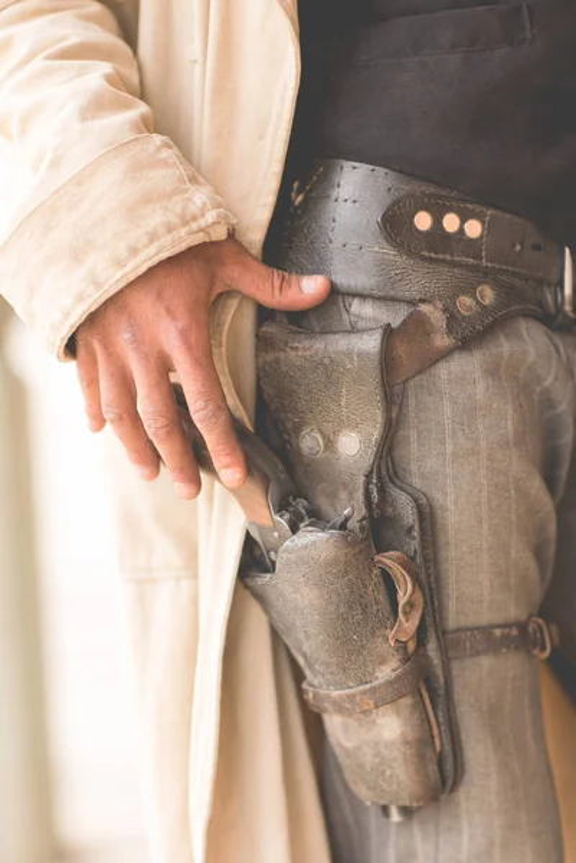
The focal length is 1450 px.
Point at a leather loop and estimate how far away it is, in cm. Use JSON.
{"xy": [369, 691], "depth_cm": 121.6}
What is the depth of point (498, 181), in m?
1.225
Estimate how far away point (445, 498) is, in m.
1.217
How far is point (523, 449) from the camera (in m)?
1.234
